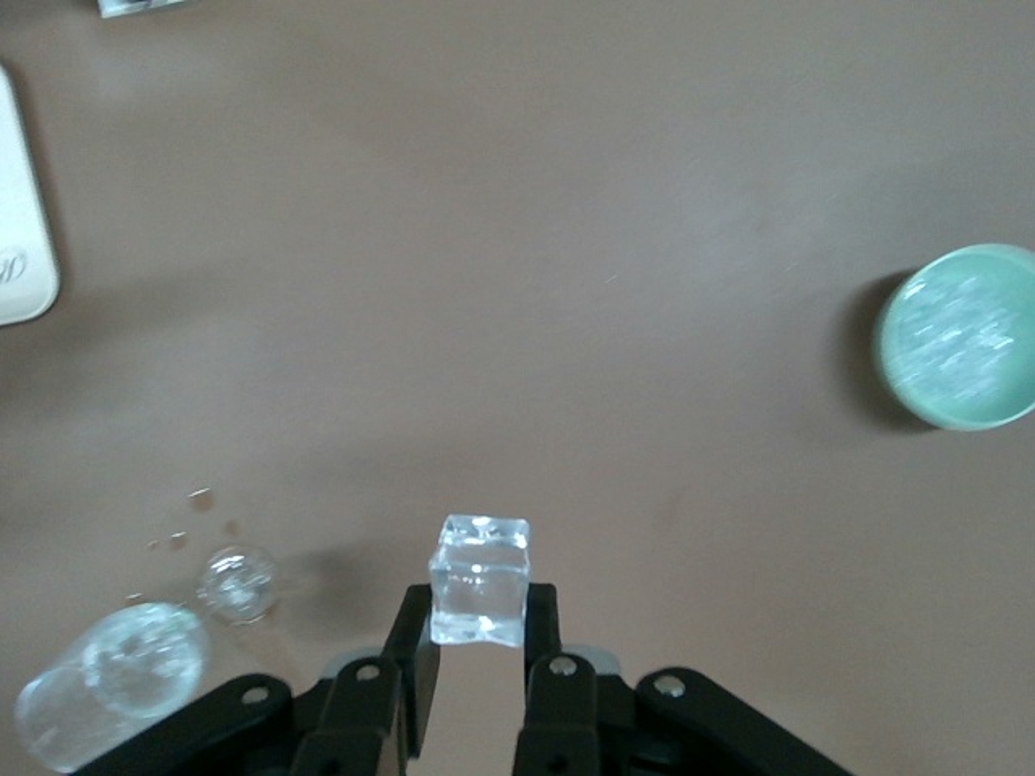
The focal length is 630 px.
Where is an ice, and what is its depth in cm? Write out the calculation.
Position in the image: (479, 566)
Edge pixels: (432, 579), (527, 581)
Size in pixels = √((527 - 432)² + (581 - 579)²) = 95 px
True size ≈ 2.3 cm
Depth = focal length × true size / size in pixels = 630 × 2.3 / 95 = 15.3 cm
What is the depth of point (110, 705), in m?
0.376
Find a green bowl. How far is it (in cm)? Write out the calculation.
Position in the image: (954, 346)
Edge pixels: (954, 251), (954, 429)
Size in pixels = 429 - 251 = 178 px
True size ≈ 13.5 cm
Depth = focal length × true size / size in pixels = 630 × 13.5 / 178 = 47.8 cm
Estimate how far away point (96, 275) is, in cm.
52.9
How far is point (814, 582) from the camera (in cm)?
53.2
